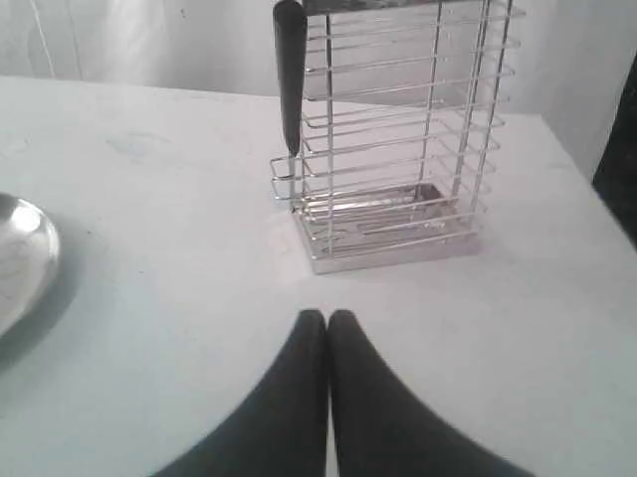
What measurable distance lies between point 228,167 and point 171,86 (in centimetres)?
31.9

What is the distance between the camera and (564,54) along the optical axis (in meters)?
0.700

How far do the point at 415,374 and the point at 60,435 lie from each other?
21.8 centimetres

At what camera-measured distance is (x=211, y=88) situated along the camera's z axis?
79.5 centimetres

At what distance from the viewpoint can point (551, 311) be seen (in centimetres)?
40.2

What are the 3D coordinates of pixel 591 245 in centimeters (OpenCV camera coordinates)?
(27.1, 2.9, 49.0)

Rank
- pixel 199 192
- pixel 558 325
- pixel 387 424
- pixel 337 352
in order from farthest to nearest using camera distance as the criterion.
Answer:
pixel 199 192
pixel 558 325
pixel 337 352
pixel 387 424

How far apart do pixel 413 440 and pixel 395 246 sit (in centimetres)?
38.1

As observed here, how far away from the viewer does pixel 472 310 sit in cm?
39.4

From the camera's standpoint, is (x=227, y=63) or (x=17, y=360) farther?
(x=227, y=63)

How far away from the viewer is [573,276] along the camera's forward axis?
17.52 inches

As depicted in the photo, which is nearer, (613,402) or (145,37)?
(613,402)

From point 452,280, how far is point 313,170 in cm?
21.7

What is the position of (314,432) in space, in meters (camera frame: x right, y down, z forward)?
(0.000, 0.031, 0.072)

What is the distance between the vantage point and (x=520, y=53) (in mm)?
708

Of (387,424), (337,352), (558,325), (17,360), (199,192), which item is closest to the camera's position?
(387,424)

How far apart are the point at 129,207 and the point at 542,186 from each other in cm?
46.4

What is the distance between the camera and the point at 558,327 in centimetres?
38.7

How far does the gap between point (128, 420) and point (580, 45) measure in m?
0.721

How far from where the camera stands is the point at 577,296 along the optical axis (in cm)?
42.3

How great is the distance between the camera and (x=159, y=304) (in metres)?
0.366

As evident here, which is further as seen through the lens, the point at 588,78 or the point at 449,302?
the point at 588,78

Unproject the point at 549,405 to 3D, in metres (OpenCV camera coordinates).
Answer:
(0.152, 0.124, 0.325)
